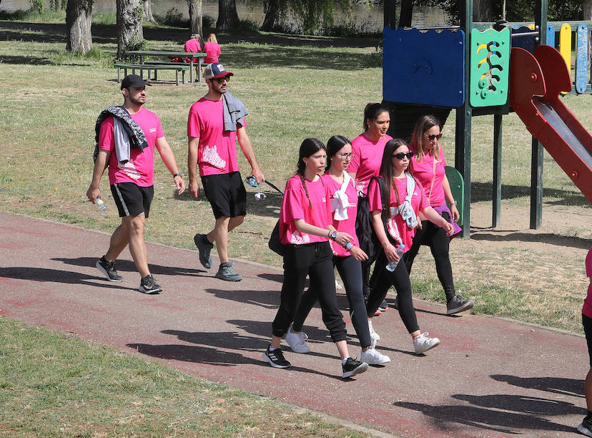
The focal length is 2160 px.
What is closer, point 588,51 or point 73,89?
point 588,51

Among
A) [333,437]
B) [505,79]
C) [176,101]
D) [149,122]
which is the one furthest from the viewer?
[176,101]

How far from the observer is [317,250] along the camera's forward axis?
13.8 m

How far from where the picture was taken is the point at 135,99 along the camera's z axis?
17.6m

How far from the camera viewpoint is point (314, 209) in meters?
13.7

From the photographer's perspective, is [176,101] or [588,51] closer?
[588,51]

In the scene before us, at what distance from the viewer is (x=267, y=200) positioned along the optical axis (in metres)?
27.1

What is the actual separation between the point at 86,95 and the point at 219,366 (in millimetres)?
31537

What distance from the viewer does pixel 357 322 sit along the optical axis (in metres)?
14.2

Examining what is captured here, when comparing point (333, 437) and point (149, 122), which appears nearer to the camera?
point (333, 437)

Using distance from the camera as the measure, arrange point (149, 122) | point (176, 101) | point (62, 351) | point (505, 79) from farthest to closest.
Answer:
1. point (176, 101)
2. point (505, 79)
3. point (149, 122)
4. point (62, 351)

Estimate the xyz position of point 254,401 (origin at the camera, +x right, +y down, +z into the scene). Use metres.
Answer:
(-0.25, 1.10, 13.07)

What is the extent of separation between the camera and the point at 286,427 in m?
12.2

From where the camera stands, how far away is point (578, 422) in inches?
499

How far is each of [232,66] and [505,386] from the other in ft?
161

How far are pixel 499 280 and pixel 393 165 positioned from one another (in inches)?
187

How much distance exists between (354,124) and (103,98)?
8194mm

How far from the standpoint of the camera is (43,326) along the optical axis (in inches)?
629

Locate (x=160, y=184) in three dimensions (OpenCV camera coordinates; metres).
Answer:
(-1.77, -0.45, 28.32)

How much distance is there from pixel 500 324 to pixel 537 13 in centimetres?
838

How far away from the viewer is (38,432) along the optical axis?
11950 millimetres

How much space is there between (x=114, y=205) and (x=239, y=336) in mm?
10760

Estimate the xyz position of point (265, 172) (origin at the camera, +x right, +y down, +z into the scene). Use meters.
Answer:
(-0.41, -0.63, 29.12)
